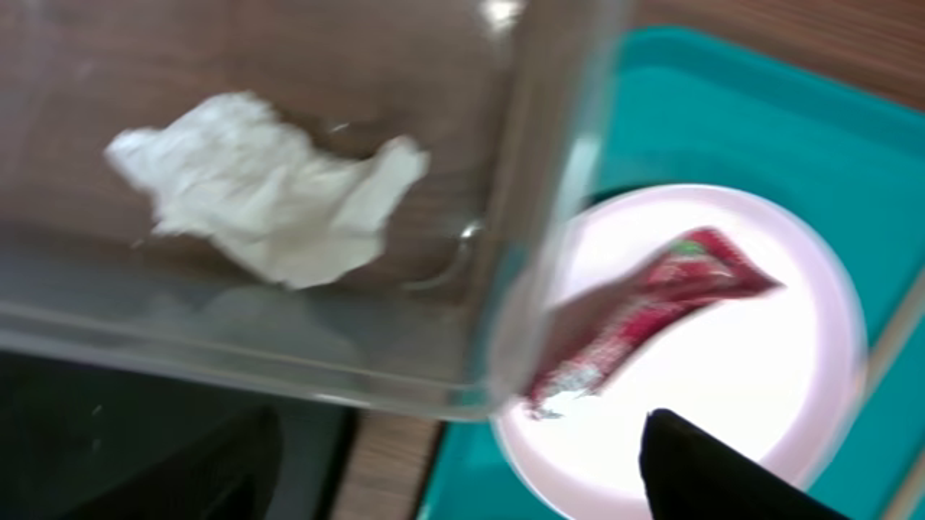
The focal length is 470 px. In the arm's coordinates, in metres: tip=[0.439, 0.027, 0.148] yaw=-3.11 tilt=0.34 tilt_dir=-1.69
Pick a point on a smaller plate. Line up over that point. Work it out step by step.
Smaller plate: pixel (749, 367)
Spot straight below the gripper: (446, 291)
Offset right in the picture: about 0.165 m
Offset up in the picture: about -0.040 m
Picture right, in the arm's axes = (cos(yaw), sin(yaw)) = (cos(-3.11), sin(-3.11)) = (-1.000, -0.032)
Picture up, in the arm's axes = (-sin(yaw), cos(yaw)) = (0.032, -1.000)
Move = offset right * picture right + offset up * picture up = 0.165 * (-1.000, -0.032) + (-0.040) * (0.032, -1.000) = (-0.166, 0.035) m
New position = tip + move = (0.439, 0.027) + (-0.166, 0.035) = (0.273, 0.062) m
Distance to move = sqrt((-0.166)^2 + 0.035^2) = 0.170 m
Lined up before moving (within 0.02 m)? 0.170 >= 0.02, so no
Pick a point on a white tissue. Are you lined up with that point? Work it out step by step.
White tissue: pixel (291, 207)
Spot straight below the gripper: (446, 291)
Offset right in the picture: about -0.067 m
Offset up in the picture: about 0.044 m
Picture right, in the arm's axes = (cos(yaw), sin(yaw)) = (cos(-3.11), sin(-3.11)) = (-1.000, -0.032)
Picture up, in the arm's axes = (-sin(yaw), cos(yaw)) = (0.032, -1.000)
Move = offset right * picture right + offset up * picture up = -0.067 * (-1.000, -0.032) + 0.044 * (0.032, -1.000) = (0.068, -0.042) m
New position = tip + move = (0.439, 0.027) + (0.068, -0.042) = (0.507, -0.015) m
Distance to move = sqrt(0.068^2 + (-0.042)^2) = 0.080 m
Lined up (within 0.02 m)? 0.080 >= 0.02, so no
